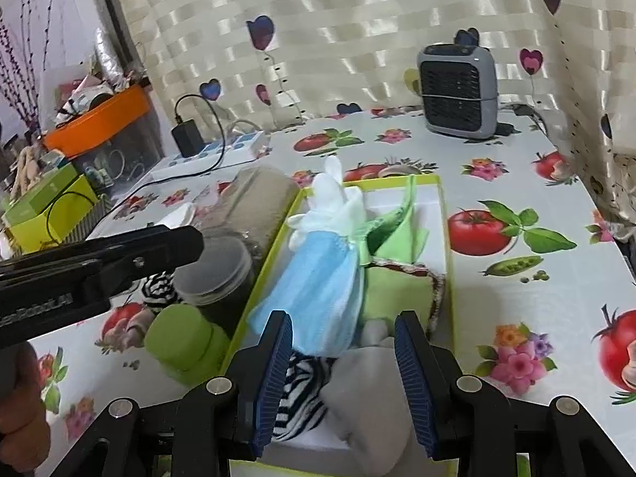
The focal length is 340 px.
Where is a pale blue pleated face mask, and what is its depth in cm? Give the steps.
Position in the image: (319, 289)
Edges: (282, 273), (356, 326)
Size in the image = √((356 - 282)² + (326 - 273)²) = 91 px
Physical size ≈ 6.0 cm
Distance = focal length · physical size / size in the image = 340 · 6.0 / 91 = 22.4 cm
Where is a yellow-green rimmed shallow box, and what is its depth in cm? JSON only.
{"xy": [313, 453], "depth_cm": 18.1}
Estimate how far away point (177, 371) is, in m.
0.207
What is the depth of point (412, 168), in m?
0.420
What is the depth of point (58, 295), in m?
0.079
